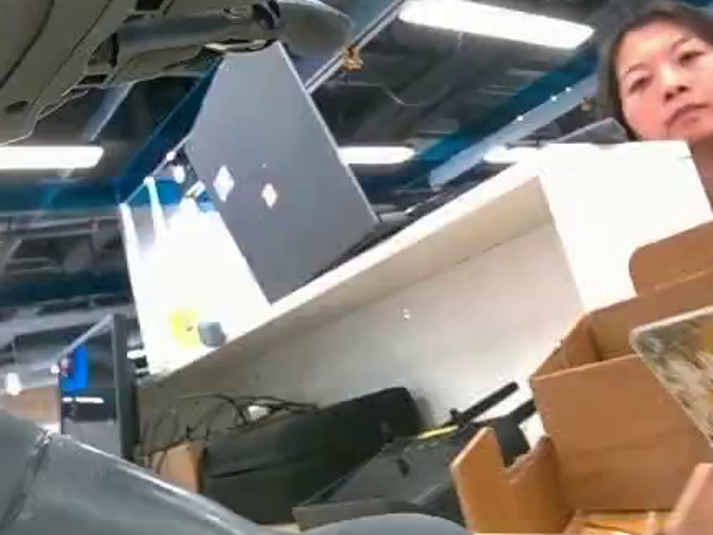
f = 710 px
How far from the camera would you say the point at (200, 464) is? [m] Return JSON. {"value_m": 0.960}
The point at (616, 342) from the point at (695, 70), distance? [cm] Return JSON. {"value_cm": 63.5}
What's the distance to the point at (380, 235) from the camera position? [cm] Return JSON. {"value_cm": 69.6}
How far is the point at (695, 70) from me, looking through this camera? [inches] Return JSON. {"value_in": 31.0}
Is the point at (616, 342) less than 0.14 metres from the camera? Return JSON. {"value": false}
